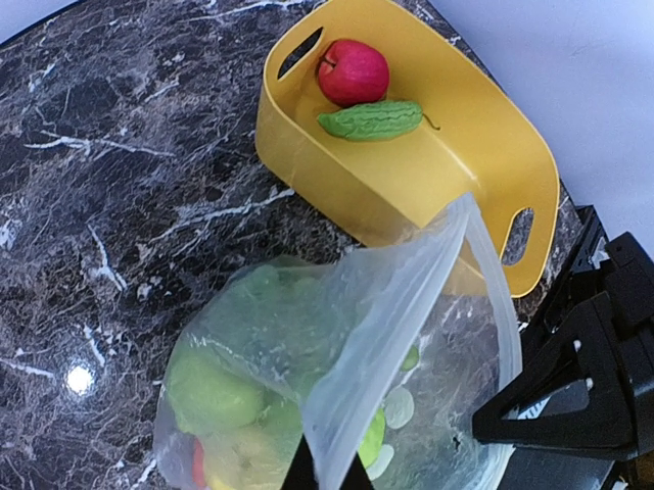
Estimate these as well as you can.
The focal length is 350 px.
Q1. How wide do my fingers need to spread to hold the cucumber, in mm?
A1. 40 mm

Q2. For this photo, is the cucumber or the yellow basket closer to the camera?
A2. The yellow basket

